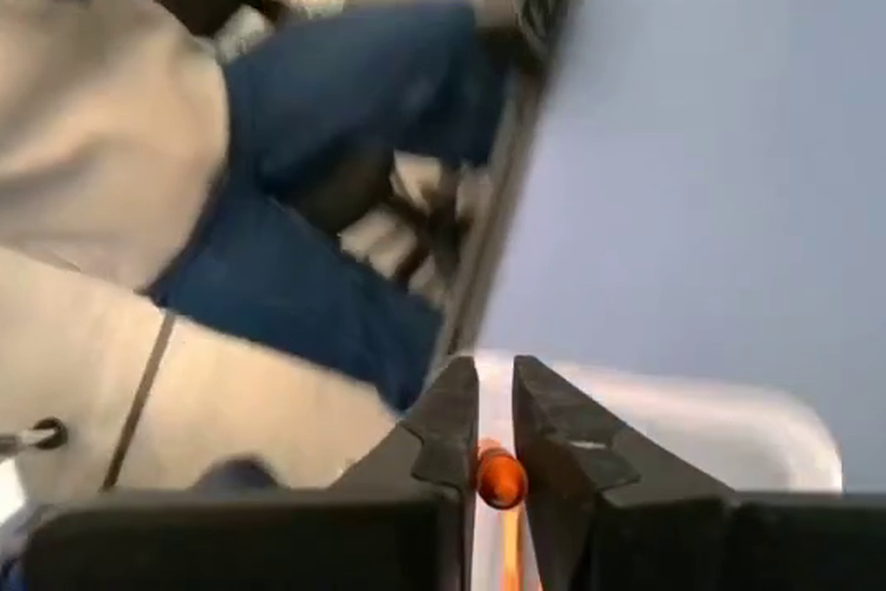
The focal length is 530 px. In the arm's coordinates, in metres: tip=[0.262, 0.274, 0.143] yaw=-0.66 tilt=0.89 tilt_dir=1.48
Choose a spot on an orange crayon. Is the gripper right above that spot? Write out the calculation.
Orange crayon: pixel (499, 478)
Going straight down, the gripper lands at: (657, 437)
Offset right in the image ≈ 0.013 m (measured in the arm's xy plane; from this camera angle, the point appears left of the landing spot)
Offset up in the image ≈ -0.019 m
Image right, in the arm's axes = (cos(yaw), sin(yaw)) = (cos(-0.66), sin(-0.66)) = (0.790, -0.613)
Image up, in the arm's axes = (-sin(yaw), cos(yaw)) = (0.613, 0.790)
Move = offset right · image right + offset up · image up = 0.013 · (0.790, -0.613) + (-0.019) · (0.613, 0.790) = (-0.001, -0.023) m
Goal = tip + move = (0.262, 0.274) + (-0.001, -0.023) = (0.261, 0.251) m
Length of the move = √((-0.001)² + (-0.023)²) = 0.023 m
Lined up (within 0.02 m)? 0.023 ≥ 0.02, so no
